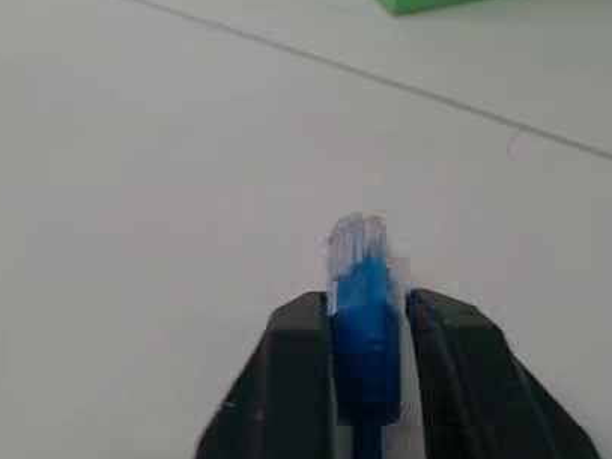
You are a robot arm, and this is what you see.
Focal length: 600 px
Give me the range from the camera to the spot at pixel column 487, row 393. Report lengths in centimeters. I'd say 6.6 cm.
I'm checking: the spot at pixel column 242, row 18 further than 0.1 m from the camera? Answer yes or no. yes
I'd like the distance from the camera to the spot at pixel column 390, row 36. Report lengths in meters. Its depth is about 0.196 m.
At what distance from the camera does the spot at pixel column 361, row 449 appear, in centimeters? About 8.9 cm.
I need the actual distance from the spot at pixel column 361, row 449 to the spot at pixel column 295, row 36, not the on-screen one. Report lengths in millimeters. Roughly 143 mm in a straight line.
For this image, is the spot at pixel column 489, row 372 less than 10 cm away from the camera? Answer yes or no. yes
